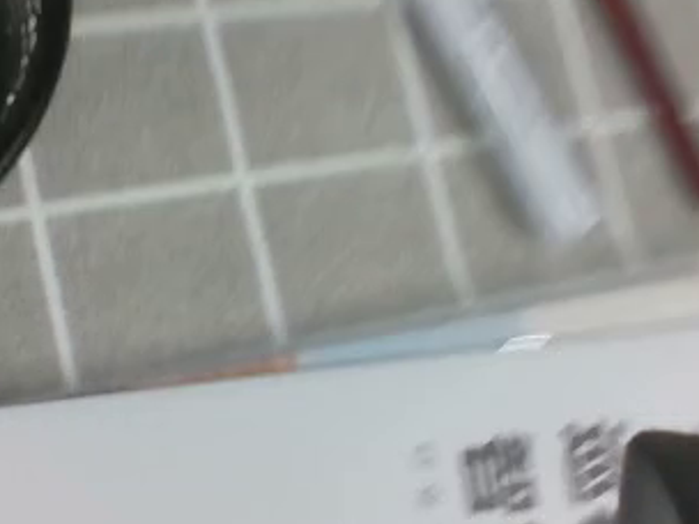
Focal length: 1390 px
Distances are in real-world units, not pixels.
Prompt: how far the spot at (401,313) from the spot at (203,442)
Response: 5.9 centimetres

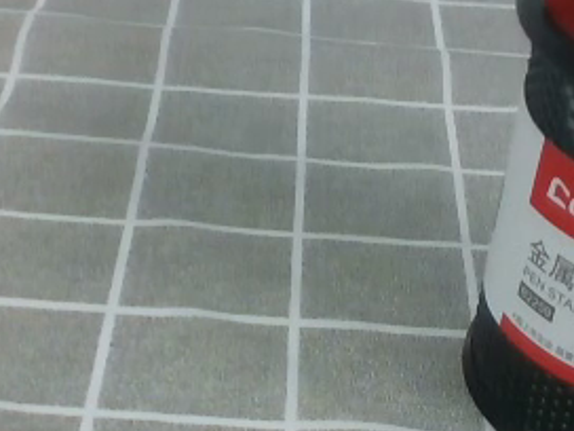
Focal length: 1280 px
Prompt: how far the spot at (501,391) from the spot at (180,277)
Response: 9.7 centimetres

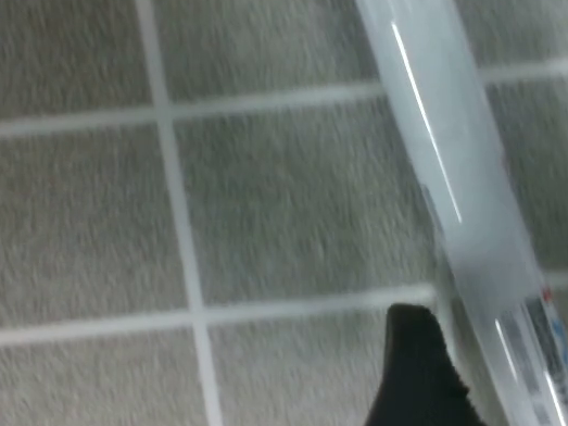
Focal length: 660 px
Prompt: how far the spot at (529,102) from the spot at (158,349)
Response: 8.6 centimetres

